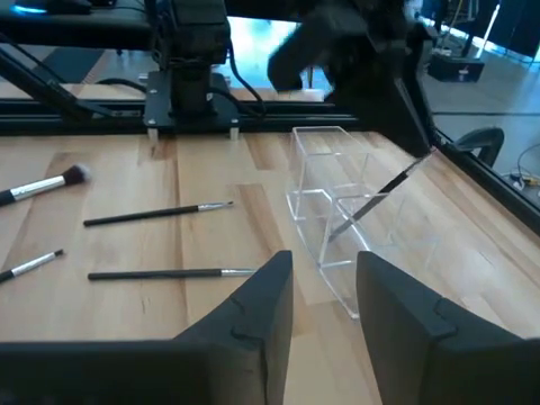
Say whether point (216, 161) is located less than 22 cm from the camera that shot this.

nope

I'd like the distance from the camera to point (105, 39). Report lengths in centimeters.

Looks like 73 cm.

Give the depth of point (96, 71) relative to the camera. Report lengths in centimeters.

Somewhere near 71 cm.

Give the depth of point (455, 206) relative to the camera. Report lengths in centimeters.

Looks like 42 cm.

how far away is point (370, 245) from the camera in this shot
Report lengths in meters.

Its depth is about 0.35 m.

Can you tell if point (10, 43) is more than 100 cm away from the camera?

nope

